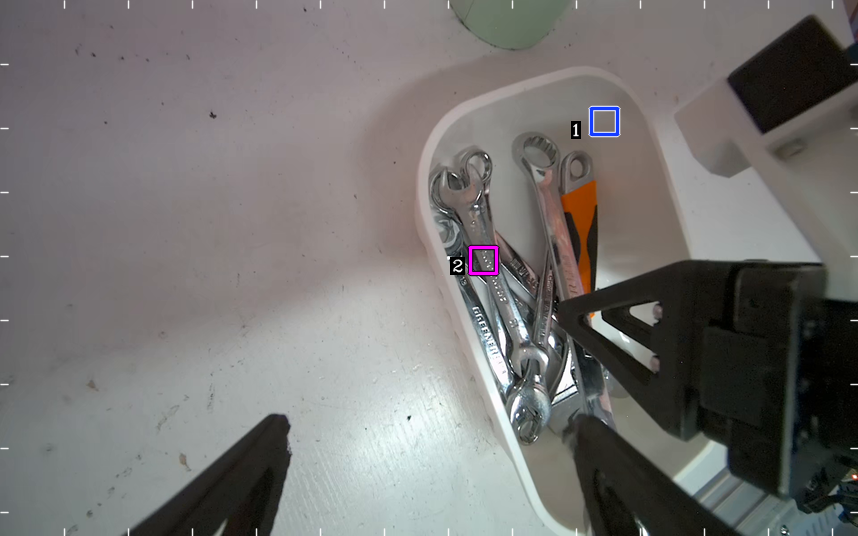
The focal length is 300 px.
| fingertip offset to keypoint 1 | 4.9 inches to the right, 3.0 inches up and 6.7 inches forward |
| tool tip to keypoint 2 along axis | 5.2 inches |
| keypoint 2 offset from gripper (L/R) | 1.6 inches to the right |
